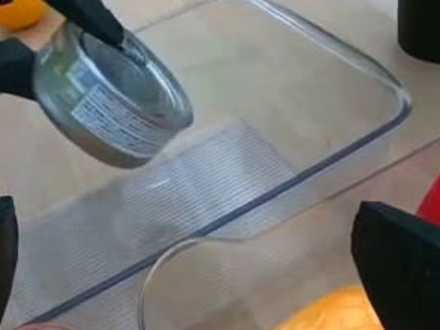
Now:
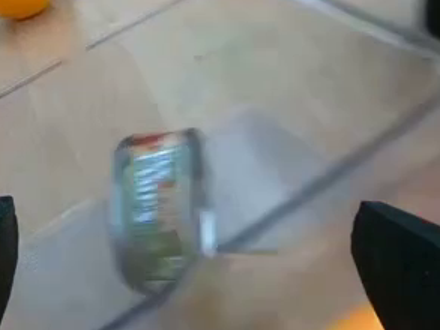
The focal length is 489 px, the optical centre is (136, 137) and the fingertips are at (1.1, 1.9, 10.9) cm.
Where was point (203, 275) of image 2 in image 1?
[175, 260]
